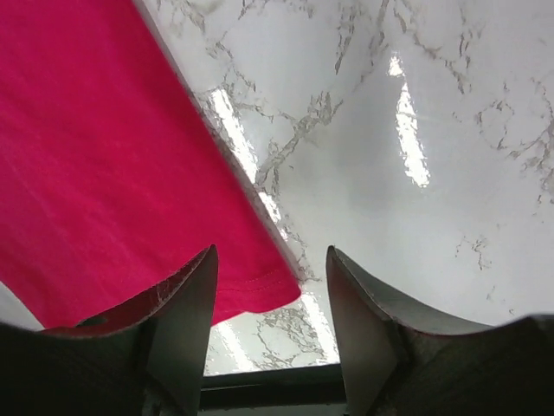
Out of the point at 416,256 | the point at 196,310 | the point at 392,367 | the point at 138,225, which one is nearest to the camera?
the point at 392,367

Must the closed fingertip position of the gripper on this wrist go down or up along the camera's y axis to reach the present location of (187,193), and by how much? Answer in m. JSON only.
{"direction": "up", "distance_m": 0.029}

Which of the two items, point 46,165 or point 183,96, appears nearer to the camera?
point 183,96

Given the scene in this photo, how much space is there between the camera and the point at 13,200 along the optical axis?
209 mm

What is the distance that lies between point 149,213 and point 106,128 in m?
0.051

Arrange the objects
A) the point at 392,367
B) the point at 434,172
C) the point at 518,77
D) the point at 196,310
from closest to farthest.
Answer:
1. the point at 392,367
2. the point at 196,310
3. the point at 518,77
4. the point at 434,172

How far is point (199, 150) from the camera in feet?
0.562

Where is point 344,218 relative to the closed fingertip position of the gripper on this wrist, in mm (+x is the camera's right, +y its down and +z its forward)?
(37, -16, 26)

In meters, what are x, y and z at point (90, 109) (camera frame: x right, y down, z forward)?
(-0.095, -0.051, 0.172)

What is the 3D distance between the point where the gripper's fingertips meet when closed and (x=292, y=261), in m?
0.047

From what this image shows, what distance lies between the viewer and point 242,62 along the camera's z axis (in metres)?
0.151

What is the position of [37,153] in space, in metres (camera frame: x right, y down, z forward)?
(-0.134, -0.031, 0.189)

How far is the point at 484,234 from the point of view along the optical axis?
164mm

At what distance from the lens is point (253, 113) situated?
6.31 inches

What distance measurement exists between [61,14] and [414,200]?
18.6 centimetres

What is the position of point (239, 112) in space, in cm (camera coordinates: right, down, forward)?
(-1.7, -4.6, 16.1)

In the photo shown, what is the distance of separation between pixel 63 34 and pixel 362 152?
0.495 ft

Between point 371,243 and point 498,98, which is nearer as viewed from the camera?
point 498,98

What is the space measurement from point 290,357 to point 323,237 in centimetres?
9.9

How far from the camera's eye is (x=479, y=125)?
0.470 ft

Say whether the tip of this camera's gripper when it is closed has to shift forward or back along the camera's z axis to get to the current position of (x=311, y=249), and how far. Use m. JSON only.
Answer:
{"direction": "forward", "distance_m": 0.039}

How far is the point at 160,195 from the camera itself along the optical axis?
187mm

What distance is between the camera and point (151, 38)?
0.152m

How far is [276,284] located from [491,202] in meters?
0.119

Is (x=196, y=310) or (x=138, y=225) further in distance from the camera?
(x=138, y=225)

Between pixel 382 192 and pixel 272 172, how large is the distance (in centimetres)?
5.5

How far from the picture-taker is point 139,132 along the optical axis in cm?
17.3
